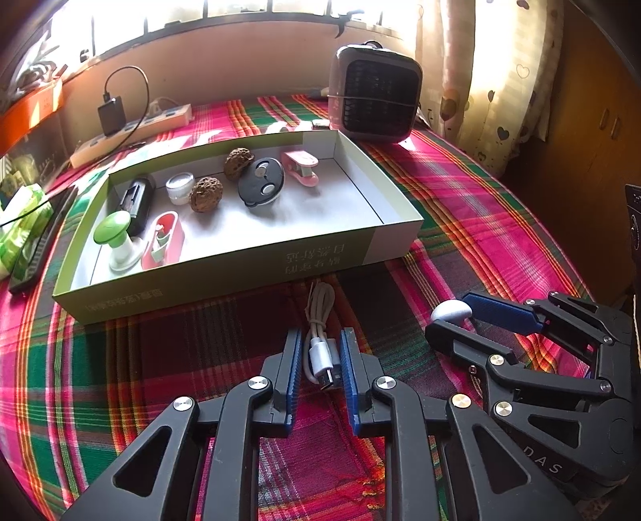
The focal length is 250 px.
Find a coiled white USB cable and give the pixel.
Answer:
(321,353)

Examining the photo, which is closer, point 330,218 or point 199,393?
point 199,393

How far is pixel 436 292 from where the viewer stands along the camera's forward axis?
156mm

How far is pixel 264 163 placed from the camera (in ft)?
0.62

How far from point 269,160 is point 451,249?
166 mm

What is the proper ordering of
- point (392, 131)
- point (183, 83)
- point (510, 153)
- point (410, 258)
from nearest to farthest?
point (410, 258)
point (392, 131)
point (183, 83)
point (510, 153)

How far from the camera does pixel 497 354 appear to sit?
0.09 meters

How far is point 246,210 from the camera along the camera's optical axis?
0.18 m

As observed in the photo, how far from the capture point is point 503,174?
2.373 ft

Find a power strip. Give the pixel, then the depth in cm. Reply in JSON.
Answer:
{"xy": [132, 128], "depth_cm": 27.2}

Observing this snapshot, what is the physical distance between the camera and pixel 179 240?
0.492 feet

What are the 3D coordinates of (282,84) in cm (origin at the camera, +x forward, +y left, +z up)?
(44.3, 8.6, 43.2)

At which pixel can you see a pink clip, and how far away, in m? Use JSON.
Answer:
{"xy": [301, 166], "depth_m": 0.196}

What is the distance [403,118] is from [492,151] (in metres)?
0.68

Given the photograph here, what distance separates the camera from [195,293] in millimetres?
124

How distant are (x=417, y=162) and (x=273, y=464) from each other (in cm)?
33.1

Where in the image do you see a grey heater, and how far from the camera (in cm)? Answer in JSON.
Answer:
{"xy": [375, 100], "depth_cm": 23.9}

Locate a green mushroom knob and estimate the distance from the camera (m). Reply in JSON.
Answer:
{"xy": [114, 237], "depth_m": 0.118}

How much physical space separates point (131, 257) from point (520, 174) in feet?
3.66

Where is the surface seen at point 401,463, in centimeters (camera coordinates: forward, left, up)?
(4.4, -2.0, -4.6)

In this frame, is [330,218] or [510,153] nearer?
[330,218]

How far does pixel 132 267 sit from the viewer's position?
0.458 feet
